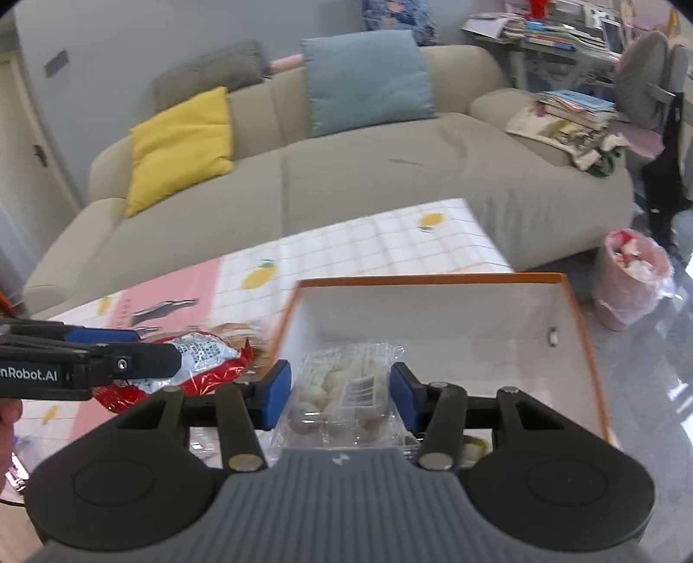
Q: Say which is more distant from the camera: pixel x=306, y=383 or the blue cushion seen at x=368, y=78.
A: That's the blue cushion seen at x=368, y=78.
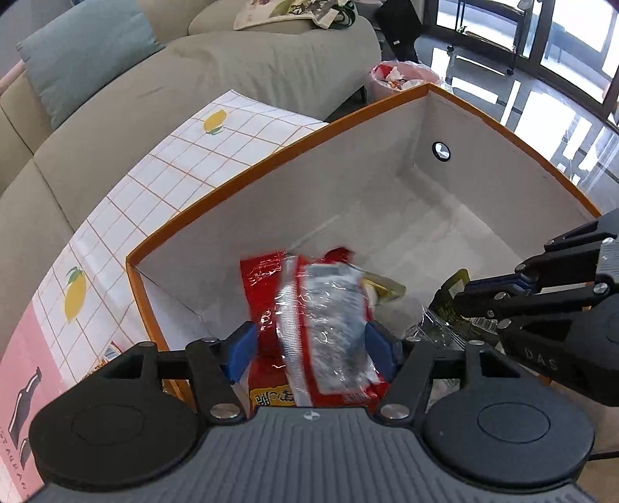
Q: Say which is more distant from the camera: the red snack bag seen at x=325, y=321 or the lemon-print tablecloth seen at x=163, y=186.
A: That's the lemon-print tablecloth.
